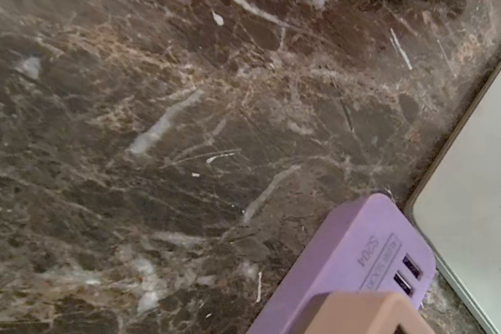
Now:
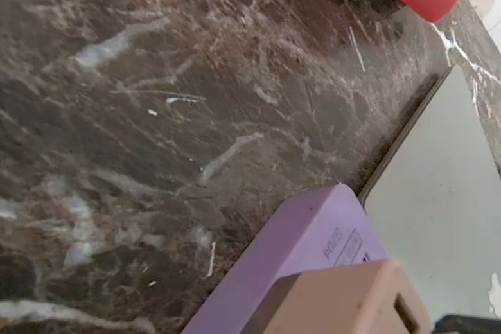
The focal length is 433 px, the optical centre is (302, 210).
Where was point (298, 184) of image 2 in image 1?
[341, 202]
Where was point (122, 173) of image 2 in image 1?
[175, 231]
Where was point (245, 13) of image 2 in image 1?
[273, 58]
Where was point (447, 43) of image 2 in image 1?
out of view
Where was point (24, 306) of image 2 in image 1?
out of view
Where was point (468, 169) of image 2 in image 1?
out of view
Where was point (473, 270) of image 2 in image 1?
out of view
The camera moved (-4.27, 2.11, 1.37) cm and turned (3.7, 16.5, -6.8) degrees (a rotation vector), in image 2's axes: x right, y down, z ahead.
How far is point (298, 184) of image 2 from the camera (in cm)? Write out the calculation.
In image 1: (341, 202)
Lens distortion: small
Without the rotation = (341, 202) rotated by (-3.7, -16.5, 6.8) degrees = (214, 227)
Parallax in x = 214 − 298 = -84 px
Pixels from centre = 214 − 302 = -88 px
Depth = (focal length × move right − pixels from centre × move ahead) ÷ parallax = (433 × (-4.27) − (-88) × 1.37) ÷ (-84) = (-1848.91 − (-120.56)) ÷ (-84) = -1728.35 ÷ (-84) = 20.6 cm
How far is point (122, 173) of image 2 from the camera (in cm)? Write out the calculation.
In image 1: (175, 231)
Lens distortion: small
Without the rotation = (175, 231) rotated by (-3.7, -16.5, 6.8) degrees = (18, 239)
Parallax in x = 18 − 122 = -104 px
Pixels from centre = 18 − 302 = -284 px
Depth = (focal length × move right − pixels from centre × move ahead) ÷ parallax = (433 × (-4.27) − (-284) × 1.37) ÷ (-104) = (-1848.91 − (-389.08)) ÷ (-104) = -1459.83 ÷ (-104) = 14.0 cm
